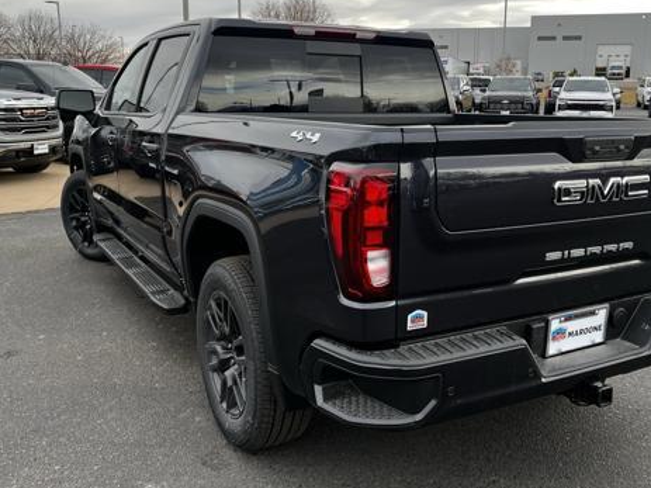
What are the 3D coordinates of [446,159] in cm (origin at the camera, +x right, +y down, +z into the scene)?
(40, -28, 221)

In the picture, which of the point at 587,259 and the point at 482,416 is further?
the point at 482,416

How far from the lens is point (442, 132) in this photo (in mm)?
2186

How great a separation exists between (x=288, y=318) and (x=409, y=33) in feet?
8.24

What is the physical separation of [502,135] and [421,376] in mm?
854

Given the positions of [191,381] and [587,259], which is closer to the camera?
[587,259]

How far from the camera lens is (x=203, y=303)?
3.28m

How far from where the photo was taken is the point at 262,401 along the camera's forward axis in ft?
9.27

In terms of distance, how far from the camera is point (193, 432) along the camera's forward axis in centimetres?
333

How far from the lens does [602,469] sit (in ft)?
9.68

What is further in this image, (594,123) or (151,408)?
(151,408)

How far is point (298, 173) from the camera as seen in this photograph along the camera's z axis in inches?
94.9

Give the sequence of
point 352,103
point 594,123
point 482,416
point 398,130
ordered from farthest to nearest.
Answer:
point 352,103
point 482,416
point 594,123
point 398,130

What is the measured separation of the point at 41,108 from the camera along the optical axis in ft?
35.5

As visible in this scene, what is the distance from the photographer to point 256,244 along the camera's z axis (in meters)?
2.65

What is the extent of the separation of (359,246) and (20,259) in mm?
5319

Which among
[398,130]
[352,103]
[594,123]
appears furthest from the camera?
[352,103]

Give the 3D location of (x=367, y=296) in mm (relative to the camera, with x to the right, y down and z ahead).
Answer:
(139, 170, 2233)

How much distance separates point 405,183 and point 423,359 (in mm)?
576

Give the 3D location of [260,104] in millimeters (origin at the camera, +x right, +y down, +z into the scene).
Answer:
(-359, -777, 3822)

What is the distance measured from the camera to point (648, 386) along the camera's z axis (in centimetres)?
375

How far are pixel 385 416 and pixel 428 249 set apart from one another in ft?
1.90

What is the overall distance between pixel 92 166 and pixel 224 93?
2.14m
